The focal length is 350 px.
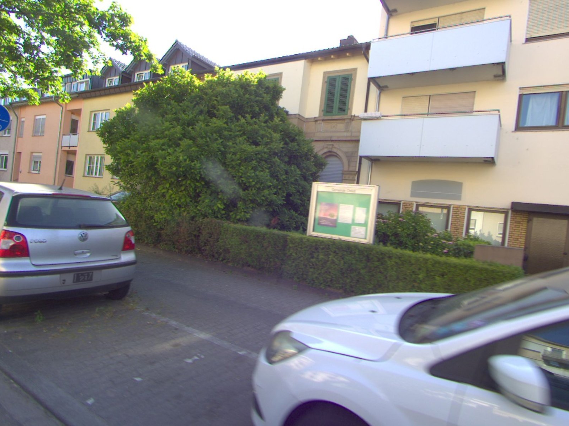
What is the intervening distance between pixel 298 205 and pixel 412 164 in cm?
531

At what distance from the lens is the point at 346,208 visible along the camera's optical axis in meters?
7.05

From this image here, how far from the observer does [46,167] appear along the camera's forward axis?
2898 cm

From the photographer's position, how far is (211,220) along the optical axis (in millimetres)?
7952

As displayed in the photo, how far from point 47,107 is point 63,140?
4.15m

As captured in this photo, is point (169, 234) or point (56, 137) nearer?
point (169, 234)

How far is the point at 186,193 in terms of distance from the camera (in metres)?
8.29

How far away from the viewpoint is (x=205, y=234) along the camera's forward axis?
7959 millimetres

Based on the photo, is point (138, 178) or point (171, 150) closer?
point (171, 150)

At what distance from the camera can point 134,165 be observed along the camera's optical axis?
8.48m

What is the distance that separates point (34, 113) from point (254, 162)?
102 feet

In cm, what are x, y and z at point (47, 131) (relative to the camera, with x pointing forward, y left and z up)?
(2929, 1903, 627)

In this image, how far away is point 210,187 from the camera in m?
8.19

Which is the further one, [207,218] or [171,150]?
[207,218]

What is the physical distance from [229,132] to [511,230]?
9.16 m

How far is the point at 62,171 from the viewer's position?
28034mm

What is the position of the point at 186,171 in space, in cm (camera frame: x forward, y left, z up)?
(764, 210, 85)

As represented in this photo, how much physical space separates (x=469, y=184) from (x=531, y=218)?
81.7 inches

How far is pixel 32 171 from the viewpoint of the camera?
3044cm

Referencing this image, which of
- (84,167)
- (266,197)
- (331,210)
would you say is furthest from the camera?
(84,167)

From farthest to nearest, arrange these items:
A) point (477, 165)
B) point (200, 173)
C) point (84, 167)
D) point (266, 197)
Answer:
point (84, 167) > point (477, 165) > point (266, 197) > point (200, 173)

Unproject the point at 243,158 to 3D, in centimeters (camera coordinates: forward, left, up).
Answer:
(804, 92, 120)

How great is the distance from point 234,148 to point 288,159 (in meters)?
2.03
